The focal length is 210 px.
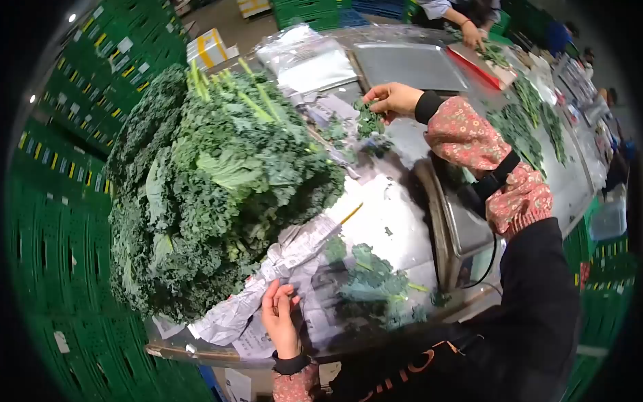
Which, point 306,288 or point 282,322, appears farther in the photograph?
point 306,288

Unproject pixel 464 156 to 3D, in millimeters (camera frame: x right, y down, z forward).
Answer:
(200, -63, 240)

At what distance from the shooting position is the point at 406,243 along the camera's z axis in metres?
0.484

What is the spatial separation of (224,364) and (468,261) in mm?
694

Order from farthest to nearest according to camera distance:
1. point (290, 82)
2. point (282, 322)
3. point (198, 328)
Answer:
point (290, 82), point (198, 328), point (282, 322)

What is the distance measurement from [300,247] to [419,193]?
0.334m

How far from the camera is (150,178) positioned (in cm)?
27.4

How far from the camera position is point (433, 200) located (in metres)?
0.441

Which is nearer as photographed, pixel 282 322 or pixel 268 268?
pixel 282 322

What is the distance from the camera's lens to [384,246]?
1.582 ft

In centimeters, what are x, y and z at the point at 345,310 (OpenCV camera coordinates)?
(5.7, 25.8, 44.6)

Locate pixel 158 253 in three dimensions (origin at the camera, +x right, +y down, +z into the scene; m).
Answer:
(-0.274, 0.086, 0.265)

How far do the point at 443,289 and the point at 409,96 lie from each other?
0.439 metres

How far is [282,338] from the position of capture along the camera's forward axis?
30.4cm

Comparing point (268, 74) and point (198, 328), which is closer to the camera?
point (198, 328)

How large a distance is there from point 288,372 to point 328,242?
0.969ft

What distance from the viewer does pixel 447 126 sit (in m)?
0.246

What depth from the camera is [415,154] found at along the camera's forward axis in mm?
546

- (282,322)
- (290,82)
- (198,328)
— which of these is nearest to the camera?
(282,322)

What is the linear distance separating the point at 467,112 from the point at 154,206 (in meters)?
0.487

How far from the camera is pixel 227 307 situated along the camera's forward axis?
407 millimetres

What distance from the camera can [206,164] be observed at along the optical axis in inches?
9.73

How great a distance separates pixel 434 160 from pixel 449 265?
239 mm
